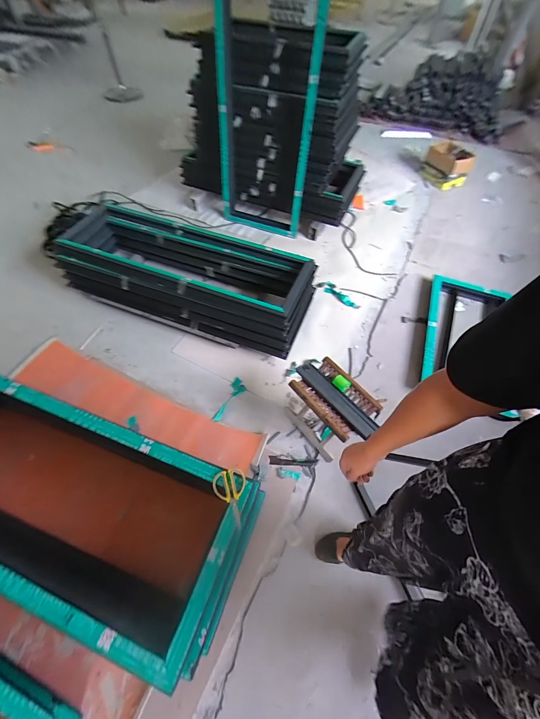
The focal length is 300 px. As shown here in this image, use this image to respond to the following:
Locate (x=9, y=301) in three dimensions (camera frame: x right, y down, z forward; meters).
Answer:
(-1.679, -0.376, 1.909)

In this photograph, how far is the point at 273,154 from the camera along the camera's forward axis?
6.436 feet

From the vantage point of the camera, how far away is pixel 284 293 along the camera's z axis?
1851 millimetres

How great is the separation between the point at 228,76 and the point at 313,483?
89.68 inches

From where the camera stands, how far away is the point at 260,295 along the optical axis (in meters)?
1.922

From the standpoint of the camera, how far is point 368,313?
1883mm

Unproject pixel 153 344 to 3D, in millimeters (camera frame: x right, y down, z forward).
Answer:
(-669, -88, 1705)

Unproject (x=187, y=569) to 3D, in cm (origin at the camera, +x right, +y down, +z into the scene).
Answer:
(-27.7, 70.5, 99.6)

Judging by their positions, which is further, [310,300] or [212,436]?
[310,300]

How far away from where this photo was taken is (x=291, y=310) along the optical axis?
147.1 centimetres

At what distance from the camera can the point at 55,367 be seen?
146.9cm

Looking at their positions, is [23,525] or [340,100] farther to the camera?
[340,100]

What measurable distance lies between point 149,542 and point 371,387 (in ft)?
4.022

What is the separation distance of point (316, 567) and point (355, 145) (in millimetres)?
2813

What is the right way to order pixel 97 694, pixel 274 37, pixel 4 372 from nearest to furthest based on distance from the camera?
1. pixel 97 694
2. pixel 274 37
3. pixel 4 372

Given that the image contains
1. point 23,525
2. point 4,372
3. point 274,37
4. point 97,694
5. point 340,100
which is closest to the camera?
point 97,694

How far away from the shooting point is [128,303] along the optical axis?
1.739m

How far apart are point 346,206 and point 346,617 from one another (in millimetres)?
2384

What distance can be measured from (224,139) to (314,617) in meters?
2.634

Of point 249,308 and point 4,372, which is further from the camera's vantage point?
point 4,372

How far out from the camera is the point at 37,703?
0.794m

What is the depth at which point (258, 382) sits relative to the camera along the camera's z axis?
1.592 metres

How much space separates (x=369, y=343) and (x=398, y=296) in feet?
1.478
